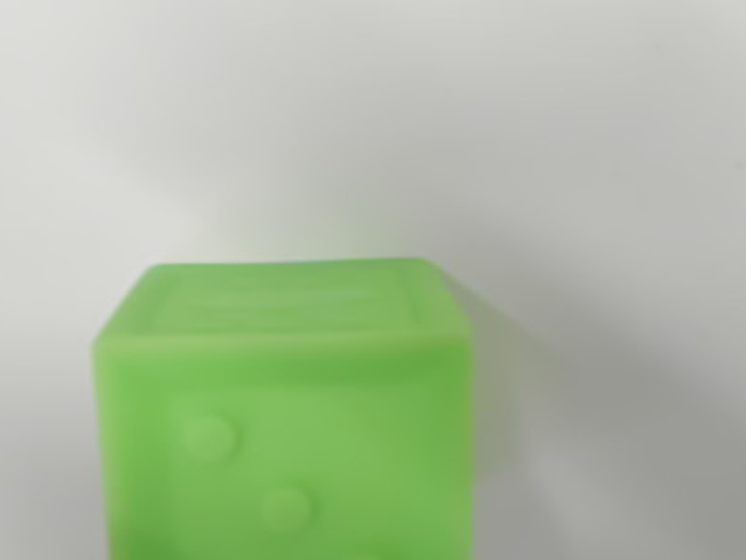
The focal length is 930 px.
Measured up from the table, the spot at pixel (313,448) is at 5.2 centimeters.
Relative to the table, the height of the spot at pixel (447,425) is 5.3 centimeters.
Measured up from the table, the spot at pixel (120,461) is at 5.2 centimeters.
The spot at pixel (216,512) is 5.2 centimeters above the table.
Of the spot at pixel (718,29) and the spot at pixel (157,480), the spot at pixel (157,480) is higher.
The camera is 17.2 centimeters above the table.
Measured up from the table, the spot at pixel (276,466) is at 5.2 centimeters.
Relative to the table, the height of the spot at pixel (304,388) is 5.2 centimeters.
